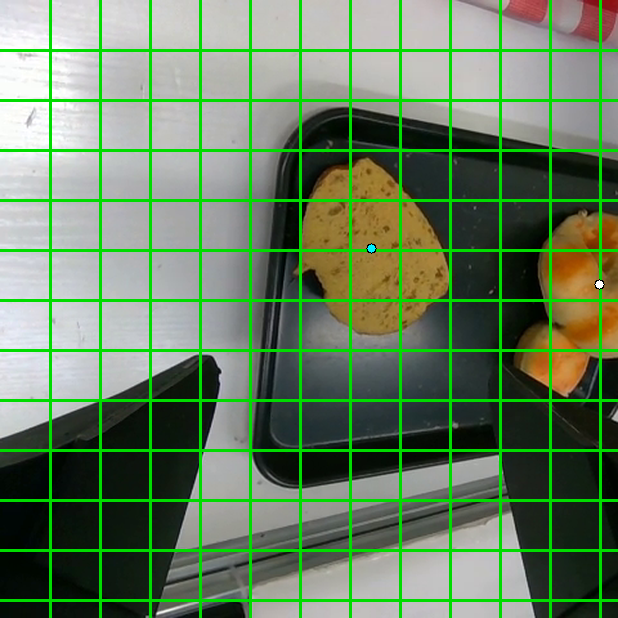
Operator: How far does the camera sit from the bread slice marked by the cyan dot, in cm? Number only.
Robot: 29.7
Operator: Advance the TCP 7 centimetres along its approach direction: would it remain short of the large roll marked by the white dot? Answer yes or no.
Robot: Yes.
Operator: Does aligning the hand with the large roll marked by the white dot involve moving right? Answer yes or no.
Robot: Yes.
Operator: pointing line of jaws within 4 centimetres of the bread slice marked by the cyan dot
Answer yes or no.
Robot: No.
